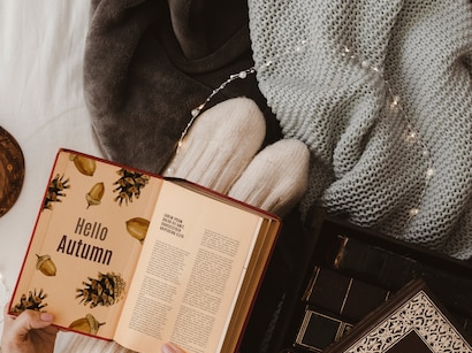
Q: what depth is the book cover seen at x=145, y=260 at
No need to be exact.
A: 96 cm.
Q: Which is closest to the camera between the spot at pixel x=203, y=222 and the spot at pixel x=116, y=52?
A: The spot at pixel x=203, y=222.
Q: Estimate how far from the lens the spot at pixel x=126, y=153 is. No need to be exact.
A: 111 cm.
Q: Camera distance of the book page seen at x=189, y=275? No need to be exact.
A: 96 cm.
